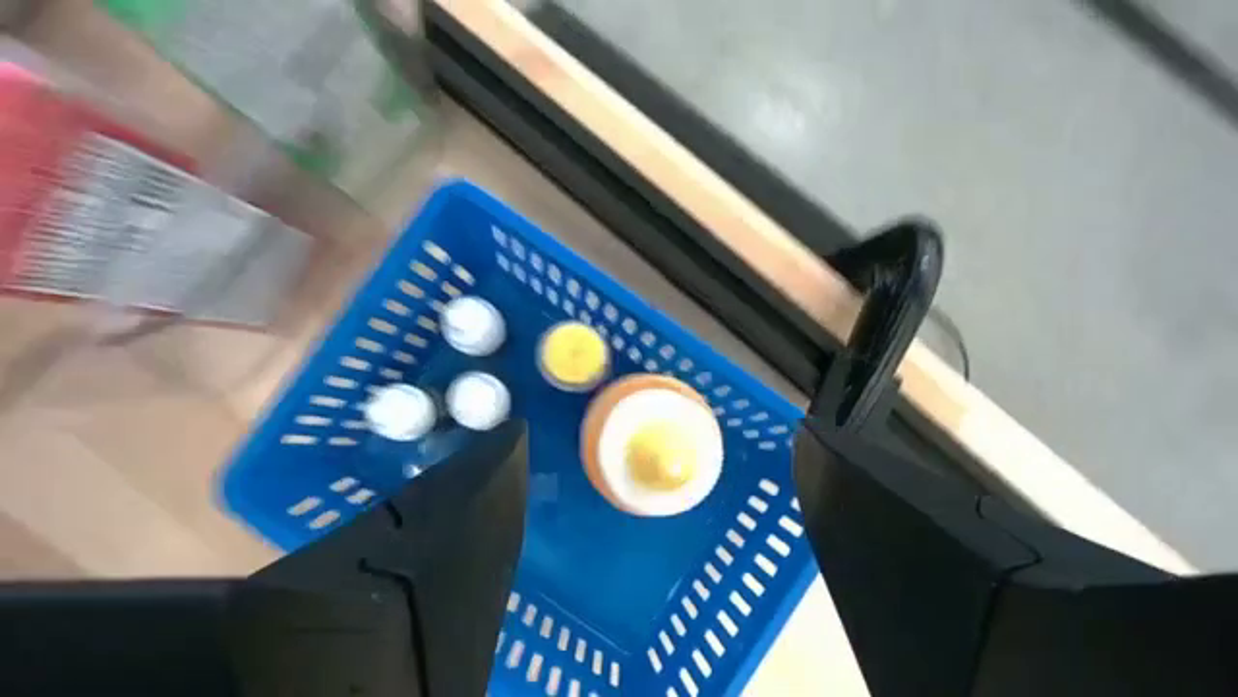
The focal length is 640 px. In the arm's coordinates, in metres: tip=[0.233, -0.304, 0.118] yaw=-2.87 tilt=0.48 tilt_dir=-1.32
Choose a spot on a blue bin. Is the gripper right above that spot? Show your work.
Blue bin: pixel (306, 450)
Where the gripper would land: (641, 438)
Offset right in the picture: about -0.106 m
Offset up in the picture: about -0.005 m
Picture right, in the arm's axes = (cos(yaw), sin(yaw)) = (cos(-2.87), sin(-2.87)) = (-0.963, -0.268)
Picture up, in the arm's axes = (-sin(yaw), cos(yaw)) = (0.268, -0.963)
Move = offset right * picture right + offset up * picture up = -0.106 * (-0.963, -0.268) + (-0.005) * (0.268, -0.963) = (0.101, 0.033) m
Goal = tip + move = (0.233, -0.304) + (0.101, 0.033) = (0.334, -0.271) m
Length of the move = sqrt(0.101^2 + 0.033^2) = 0.106 m
Lined up (within 0.02 m)? 0.106 >= 0.02, so no
